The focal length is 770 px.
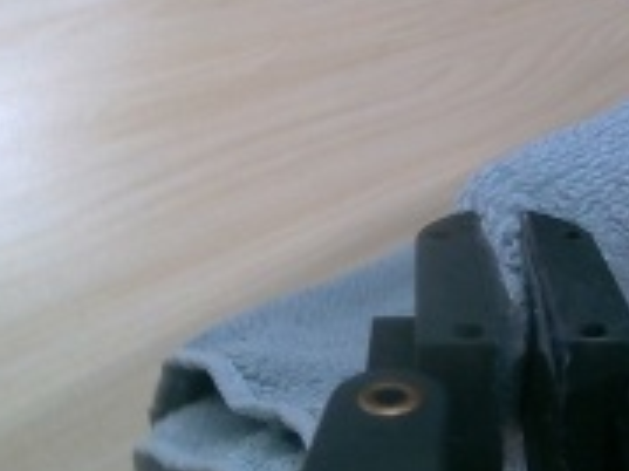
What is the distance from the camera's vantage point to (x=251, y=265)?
1.000ft

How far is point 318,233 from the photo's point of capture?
12.84 inches

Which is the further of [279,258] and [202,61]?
[202,61]

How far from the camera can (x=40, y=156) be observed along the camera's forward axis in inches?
13.11

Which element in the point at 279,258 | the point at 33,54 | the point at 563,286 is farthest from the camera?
the point at 33,54

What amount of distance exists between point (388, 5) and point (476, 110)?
12.4 centimetres

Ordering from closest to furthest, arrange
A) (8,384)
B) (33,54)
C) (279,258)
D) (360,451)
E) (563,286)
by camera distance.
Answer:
(360,451) → (563,286) → (8,384) → (279,258) → (33,54)

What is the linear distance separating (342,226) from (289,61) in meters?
0.138

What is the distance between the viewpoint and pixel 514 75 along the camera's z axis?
475 millimetres

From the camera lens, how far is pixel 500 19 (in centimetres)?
53.6

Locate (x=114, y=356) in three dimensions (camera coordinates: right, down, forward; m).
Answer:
(-0.064, 0.040, 0.263)

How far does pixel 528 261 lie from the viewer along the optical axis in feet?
0.327

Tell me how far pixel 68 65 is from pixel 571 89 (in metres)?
0.298

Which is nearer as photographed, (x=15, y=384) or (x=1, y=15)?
(x=15, y=384)

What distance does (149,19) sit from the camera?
1.427ft

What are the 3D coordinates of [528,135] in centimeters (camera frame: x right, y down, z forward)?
(12.3, -5.7, 42.4)

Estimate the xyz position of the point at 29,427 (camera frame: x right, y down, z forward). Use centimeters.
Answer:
(-8.3, 5.6, 23.9)

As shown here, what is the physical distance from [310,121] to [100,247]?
135 mm

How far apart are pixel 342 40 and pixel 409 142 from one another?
103 millimetres

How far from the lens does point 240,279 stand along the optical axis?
0.298 m

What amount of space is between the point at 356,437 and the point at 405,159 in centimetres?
31.9

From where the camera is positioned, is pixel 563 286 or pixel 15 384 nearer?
pixel 563 286

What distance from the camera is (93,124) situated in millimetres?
356
